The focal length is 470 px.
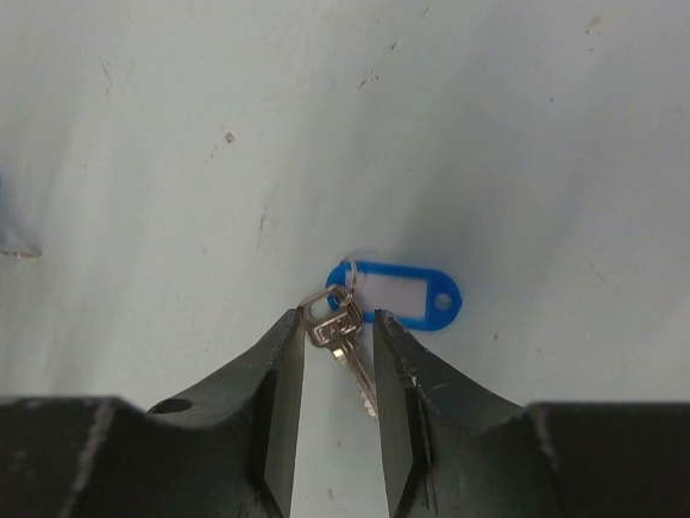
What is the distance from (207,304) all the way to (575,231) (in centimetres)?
14.4

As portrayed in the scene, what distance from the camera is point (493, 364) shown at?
164 millimetres

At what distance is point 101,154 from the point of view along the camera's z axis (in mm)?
211

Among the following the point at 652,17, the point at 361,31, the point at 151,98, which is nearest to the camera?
the point at 652,17

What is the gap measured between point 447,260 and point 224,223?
92 millimetres

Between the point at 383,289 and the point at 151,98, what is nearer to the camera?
the point at 383,289

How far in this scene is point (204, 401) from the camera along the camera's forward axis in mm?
77

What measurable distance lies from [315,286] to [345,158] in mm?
51

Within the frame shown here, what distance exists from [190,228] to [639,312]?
0.17 metres

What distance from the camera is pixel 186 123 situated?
0.20 m

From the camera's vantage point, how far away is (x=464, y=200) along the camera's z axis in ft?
0.55

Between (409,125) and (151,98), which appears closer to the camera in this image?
(409,125)

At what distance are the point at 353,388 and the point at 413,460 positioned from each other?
11.3 cm

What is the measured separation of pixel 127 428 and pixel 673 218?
6.62 inches

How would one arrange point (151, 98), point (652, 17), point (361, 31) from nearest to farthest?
point (652, 17) → point (361, 31) → point (151, 98)

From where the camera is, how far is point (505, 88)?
163 millimetres

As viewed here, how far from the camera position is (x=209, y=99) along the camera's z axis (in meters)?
0.20

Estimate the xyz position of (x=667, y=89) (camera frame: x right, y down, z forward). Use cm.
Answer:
(10.3, -5.4, 14.9)

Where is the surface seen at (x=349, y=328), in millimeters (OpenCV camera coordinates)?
(2, 26, 175)

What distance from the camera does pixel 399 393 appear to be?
0.09 metres

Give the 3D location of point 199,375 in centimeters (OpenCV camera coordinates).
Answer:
(-6.3, 5.0, 19.8)

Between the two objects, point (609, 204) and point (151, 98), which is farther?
point (151, 98)

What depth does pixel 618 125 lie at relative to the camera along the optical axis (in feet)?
0.50
